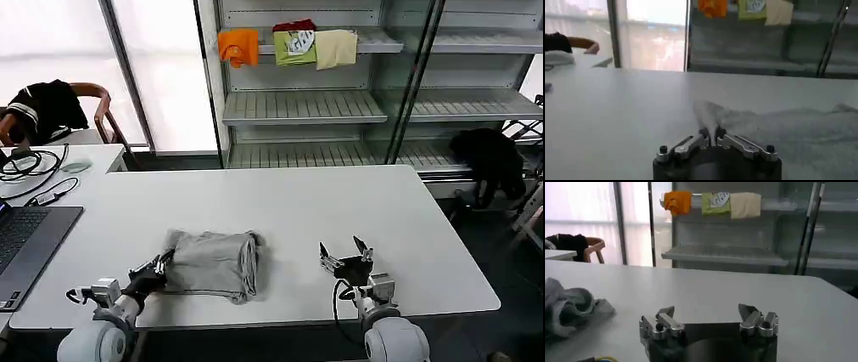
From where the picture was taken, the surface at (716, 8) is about 101 centimetres away.
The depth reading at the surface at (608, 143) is 23 centimetres.
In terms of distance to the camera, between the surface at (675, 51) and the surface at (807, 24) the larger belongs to the surface at (675, 51).
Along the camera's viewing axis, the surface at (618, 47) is 161 centimetres out.
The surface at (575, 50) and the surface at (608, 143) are 177 centimetres apart.
